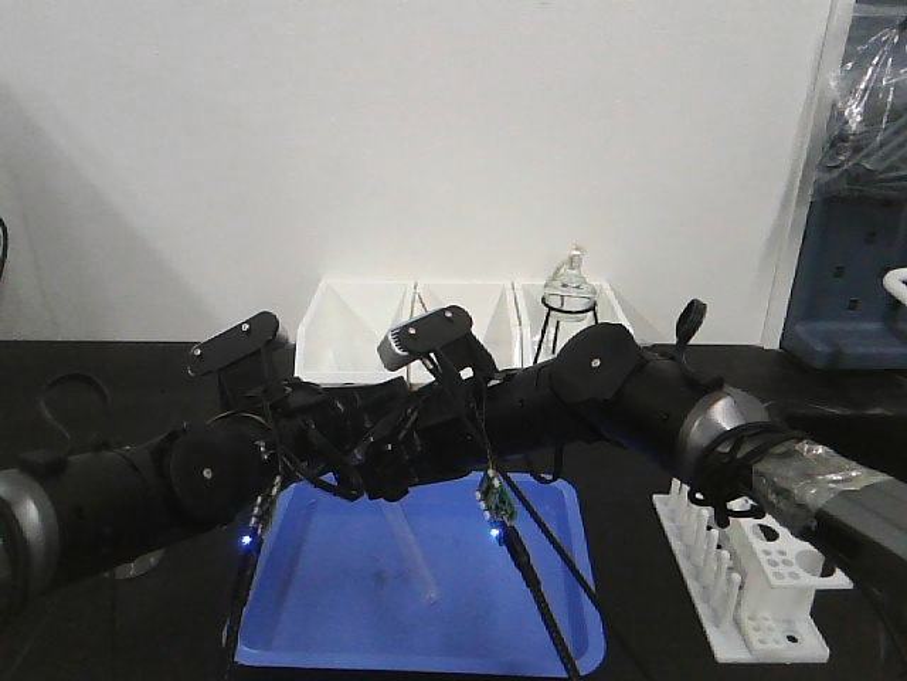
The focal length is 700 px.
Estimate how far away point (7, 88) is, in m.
1.015
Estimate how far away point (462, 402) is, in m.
0.478
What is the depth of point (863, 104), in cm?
94.2
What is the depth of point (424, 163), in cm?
106.3
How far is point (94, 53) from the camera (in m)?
1.003
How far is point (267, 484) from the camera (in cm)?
41.8
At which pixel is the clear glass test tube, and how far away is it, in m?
(142, 457), 0.347 m
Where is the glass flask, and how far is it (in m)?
(571, 291), 1.014 m
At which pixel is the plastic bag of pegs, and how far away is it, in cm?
(868, 109), 94.2 cm
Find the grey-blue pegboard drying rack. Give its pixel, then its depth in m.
(842, 317), 1.130 m
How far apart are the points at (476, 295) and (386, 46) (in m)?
0.399
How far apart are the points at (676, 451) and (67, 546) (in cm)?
28.2
